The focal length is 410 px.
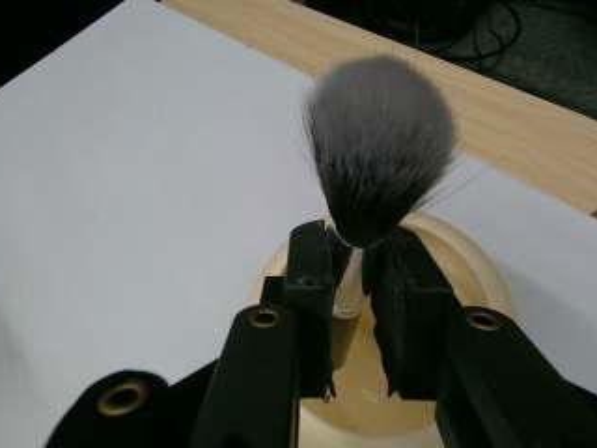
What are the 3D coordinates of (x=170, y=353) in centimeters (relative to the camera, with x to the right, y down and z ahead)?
(-8.0, 8.2, 25.7)

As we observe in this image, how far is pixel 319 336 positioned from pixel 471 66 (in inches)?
52.65

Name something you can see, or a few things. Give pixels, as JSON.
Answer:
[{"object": "grey-tipped soft-bristled brush", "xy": [377, 172]}]

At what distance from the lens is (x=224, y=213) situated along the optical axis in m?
0.302

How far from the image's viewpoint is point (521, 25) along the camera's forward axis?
124.3 centimetres

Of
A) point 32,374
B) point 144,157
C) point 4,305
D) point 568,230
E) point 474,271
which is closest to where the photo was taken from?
point 474,271

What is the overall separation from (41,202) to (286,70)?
9.47 inches

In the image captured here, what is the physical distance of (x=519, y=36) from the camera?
4.009 feet

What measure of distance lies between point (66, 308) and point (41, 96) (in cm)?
25.5

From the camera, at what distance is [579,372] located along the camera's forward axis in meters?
0.204

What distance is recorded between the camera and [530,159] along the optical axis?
0.295 metres

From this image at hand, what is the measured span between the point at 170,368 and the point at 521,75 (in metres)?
1.264

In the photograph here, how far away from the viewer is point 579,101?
3.483ft

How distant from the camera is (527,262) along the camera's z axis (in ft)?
0.778

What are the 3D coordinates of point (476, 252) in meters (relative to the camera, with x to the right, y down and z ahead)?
(0.067, 0.011, 0.150)

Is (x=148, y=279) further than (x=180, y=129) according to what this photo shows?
No

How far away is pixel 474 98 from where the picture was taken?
33.4 cm

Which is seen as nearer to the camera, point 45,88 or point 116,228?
point 116,228
